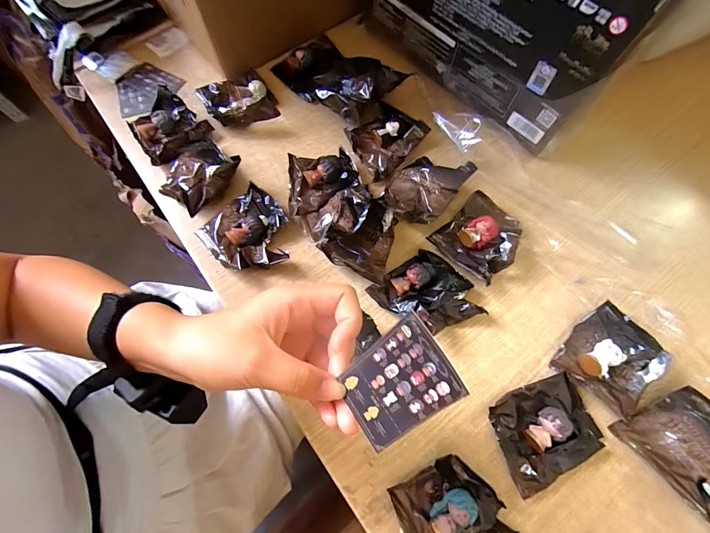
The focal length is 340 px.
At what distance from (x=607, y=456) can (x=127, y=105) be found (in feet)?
2.229

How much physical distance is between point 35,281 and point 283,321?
0.709ft

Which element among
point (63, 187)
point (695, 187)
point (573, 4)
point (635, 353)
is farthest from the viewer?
point (63, 187)

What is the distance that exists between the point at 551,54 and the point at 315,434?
0.417 meters

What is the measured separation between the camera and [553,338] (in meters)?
0.341

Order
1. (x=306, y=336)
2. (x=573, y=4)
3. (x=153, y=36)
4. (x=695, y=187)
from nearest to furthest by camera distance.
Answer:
(x=306, y=336)
(x=573, y=4)
(x=695, y=187)
(x=153, y=36)

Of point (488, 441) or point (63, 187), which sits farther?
point (63, 187)

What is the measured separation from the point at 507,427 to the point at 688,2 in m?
0.472

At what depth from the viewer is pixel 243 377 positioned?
178mm

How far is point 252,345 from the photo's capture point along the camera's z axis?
7.27 inches

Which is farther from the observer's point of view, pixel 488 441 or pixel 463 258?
pixel 463 258

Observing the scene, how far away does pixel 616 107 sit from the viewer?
424 mm

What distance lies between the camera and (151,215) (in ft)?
1.772

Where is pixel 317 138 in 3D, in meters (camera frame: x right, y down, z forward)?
(-0.047, -0.161, 0.425)

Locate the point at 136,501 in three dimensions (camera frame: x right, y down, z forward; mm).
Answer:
(-217, 234, 337)

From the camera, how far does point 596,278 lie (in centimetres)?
36.2

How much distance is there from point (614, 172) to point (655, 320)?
180mm

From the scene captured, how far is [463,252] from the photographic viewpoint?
0.363 metres

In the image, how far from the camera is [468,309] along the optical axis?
33.7 centimetres

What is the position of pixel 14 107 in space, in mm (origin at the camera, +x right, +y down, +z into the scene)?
(-1394, -651, 1387)

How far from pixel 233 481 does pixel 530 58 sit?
0.567m

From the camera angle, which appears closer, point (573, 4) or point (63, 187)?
point (573, 4)

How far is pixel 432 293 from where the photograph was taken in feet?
1.113
